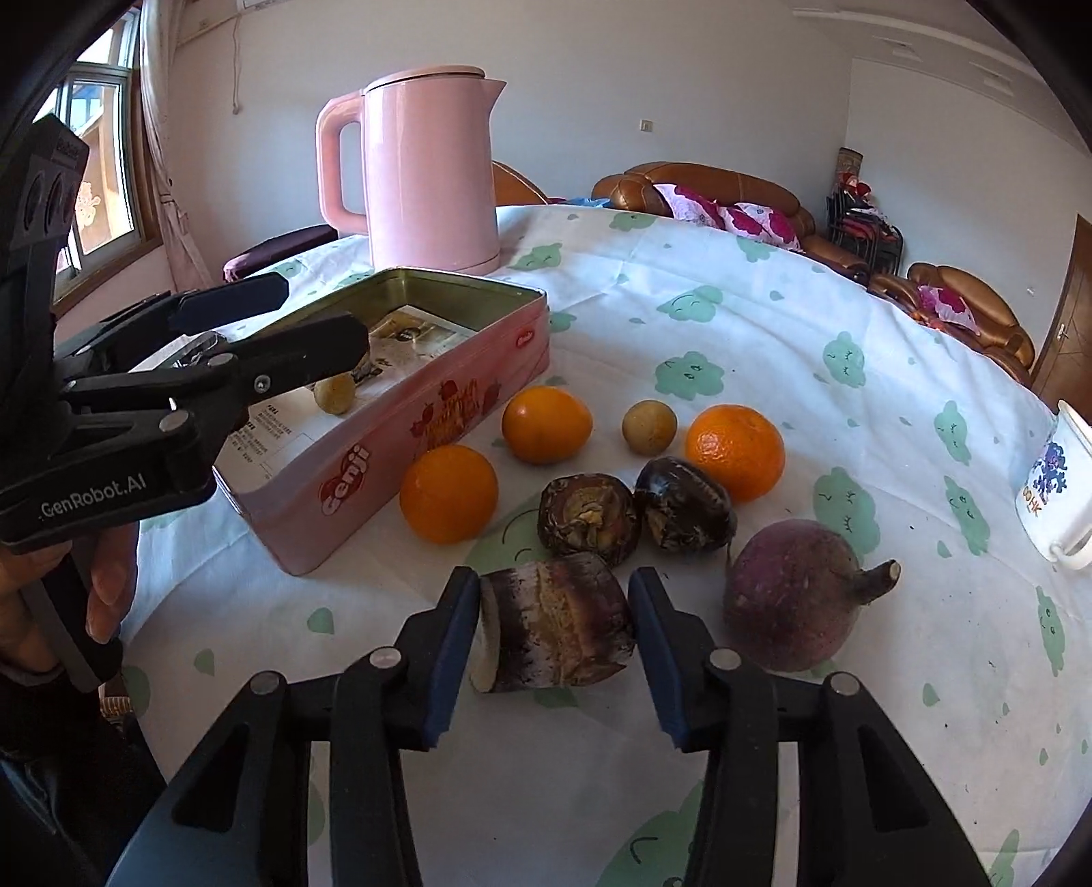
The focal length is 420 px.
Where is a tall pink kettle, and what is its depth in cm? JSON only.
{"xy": [430, 201], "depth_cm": 31.8}
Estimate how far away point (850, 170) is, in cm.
247.4
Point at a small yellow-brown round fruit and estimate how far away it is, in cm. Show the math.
Position in the image: (650, 423)
Opposite edges: (629, 447), (669, 407)
Size in the image = √((669 − 629)² + (447 − 407)²) = 57 px
Actual size ≈ 2.7 cm
Distance from the camera = focal length × actual size / size in the image = 420 × 2.7 / 57 = 19.9 cm
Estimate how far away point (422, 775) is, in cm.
9.7
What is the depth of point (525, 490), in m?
0.181
